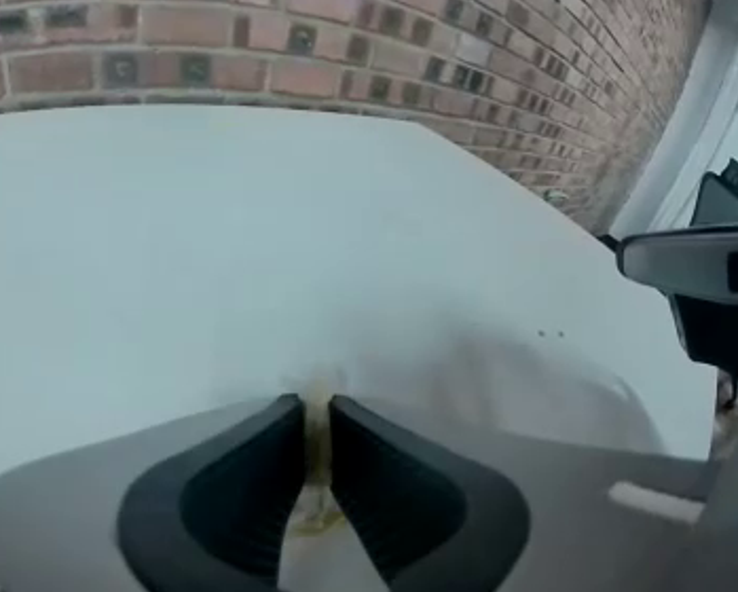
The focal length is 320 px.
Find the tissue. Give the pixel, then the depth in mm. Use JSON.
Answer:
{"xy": [525, 379], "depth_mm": 179}

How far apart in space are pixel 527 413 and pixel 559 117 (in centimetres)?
110.9

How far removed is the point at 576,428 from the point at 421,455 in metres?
0.139

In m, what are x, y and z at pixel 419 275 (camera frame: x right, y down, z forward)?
(0.034, -0.013, 0.217)

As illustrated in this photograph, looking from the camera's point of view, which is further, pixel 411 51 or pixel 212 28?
pixel 411 51

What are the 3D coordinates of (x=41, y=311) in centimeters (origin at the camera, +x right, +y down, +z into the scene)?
(-15.2, 1.5, 10.4)

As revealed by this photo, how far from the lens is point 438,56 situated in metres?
0.505

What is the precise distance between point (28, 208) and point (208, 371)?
0.592 ft

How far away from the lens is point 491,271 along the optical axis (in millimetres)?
247

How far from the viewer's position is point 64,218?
0.142m

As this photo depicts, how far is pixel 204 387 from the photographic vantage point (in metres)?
0.119

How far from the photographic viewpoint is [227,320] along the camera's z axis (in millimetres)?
145

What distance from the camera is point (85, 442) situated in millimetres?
98

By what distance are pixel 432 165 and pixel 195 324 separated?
356mm

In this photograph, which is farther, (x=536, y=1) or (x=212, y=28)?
(x=536, y=1)

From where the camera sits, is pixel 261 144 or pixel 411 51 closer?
pixel 261 144

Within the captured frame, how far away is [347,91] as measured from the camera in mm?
466

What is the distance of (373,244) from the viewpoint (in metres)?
0.226
